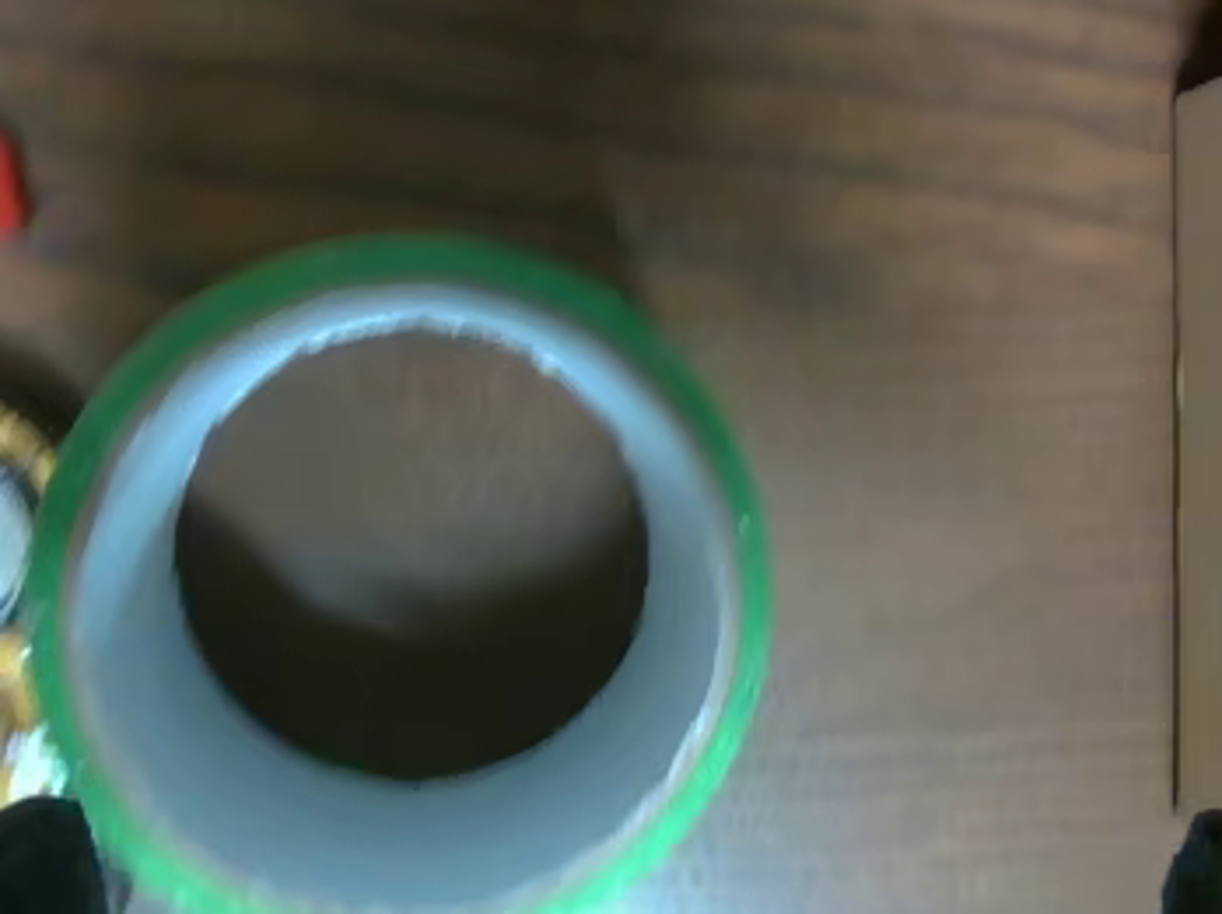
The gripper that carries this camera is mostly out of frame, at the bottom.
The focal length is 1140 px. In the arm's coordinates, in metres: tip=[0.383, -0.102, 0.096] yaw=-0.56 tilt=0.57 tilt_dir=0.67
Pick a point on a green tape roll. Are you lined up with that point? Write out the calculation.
Green tape roll: at (355, 870)
Going straight down, the gripper lands at: (502, 711)
Offset right in the picture ≈ -0.022 m
Offset up in the picture ≈ -0.012 m
Picture right, in the arm's axes = (cos(yaw), sin(yaw)) = (cos(-0.56), sin(-0.56)) = (0.847, -0.531)
Picture up, in the arm's axes = (-sin(yaw), cos(yaw)) = (0.531, 0.847)
Move = offset right · picture right + offset up · picture up = -0.022 · (0.847, -0.531) + (-0.012) · (0.531, 0.847) = (-0.025, 0.002) m
New position = tip + move = (0.383, -0.102) + (-0.025, 0.002) = (0.358, -0.100) m
Distance to move = √((-0.025)² + 0.002²) = 0.025 m
Lined up (within 0.02 m)? 0.025 ≥ 0.02, so no
